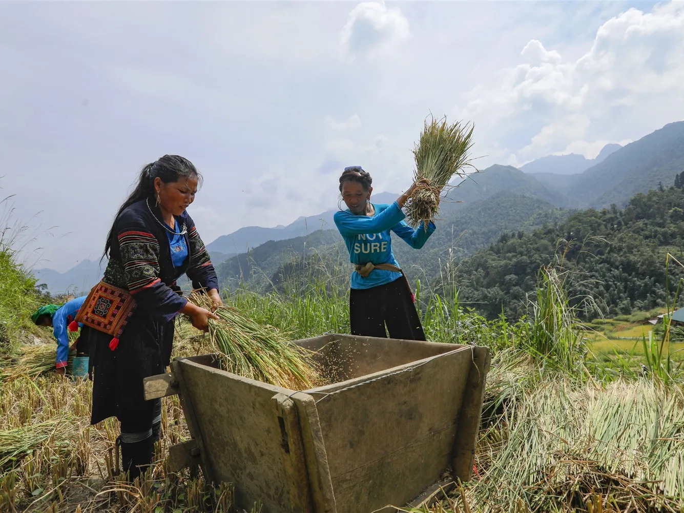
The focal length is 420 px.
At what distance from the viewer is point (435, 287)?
170 inches

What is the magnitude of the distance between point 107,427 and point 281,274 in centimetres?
307

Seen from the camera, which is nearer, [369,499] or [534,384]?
[369,499]

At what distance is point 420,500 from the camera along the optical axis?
1.81 metres

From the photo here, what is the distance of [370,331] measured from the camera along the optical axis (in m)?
2.97

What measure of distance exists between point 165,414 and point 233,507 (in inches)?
55.2

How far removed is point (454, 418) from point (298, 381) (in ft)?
2.51

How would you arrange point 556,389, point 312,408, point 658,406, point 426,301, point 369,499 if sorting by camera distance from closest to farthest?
point 312,408 → point 369,499 → point 658,406 → point 556,389 → point 426,301

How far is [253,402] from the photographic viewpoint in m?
1.51

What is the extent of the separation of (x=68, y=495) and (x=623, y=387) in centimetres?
298

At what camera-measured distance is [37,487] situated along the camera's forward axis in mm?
2183

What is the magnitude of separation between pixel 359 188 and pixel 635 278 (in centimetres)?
1198

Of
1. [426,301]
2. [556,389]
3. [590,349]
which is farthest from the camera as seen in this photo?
[426,301]

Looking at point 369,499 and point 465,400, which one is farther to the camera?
point 465,400

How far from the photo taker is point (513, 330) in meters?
3.71

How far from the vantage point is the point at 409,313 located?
9.72 ft

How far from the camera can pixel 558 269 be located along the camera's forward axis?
161 inches

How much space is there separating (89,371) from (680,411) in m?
3.29

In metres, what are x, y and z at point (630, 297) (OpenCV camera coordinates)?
(7.85, 1.11, 11.11)

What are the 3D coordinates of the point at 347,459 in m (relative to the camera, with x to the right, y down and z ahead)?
(0.02, 0.74, 1.51)

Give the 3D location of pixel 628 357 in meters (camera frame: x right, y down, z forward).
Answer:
(2.00, 0.70, 2.86)

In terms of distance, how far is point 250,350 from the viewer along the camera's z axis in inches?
77.0

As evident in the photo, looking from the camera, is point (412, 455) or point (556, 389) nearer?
point (412, 455)
